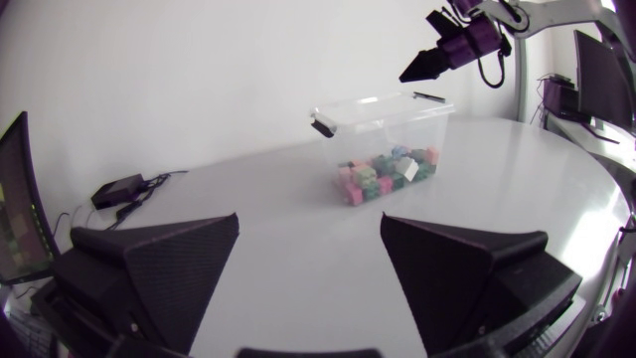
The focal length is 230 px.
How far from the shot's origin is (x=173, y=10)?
52.7 cm

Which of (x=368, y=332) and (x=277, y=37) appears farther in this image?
(x=277, y=37)

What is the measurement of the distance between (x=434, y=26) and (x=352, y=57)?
18.19 inches

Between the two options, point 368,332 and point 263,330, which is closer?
point 368,332

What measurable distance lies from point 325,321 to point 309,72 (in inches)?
27.55

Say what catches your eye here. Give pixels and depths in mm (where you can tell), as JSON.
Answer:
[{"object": "container", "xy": [383, 113]}, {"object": "black box", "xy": [120, 189], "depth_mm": 575}]

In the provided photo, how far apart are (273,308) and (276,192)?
30.8cm

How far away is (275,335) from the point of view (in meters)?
0.222

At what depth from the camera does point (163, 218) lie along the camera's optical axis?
0.495 meters

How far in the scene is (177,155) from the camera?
2.409ft

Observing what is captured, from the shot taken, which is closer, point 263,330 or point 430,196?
point 263,330

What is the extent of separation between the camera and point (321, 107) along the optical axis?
498 mm

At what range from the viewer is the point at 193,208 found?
524mm

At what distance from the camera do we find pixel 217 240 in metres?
0.081

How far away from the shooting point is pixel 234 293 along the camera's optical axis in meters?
0.288

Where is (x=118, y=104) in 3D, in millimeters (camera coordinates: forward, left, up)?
(601, 711, 214)

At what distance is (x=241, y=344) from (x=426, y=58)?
0.499 metres

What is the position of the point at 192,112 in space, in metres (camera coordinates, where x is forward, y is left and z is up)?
(0.689, 0.400, 0.169)
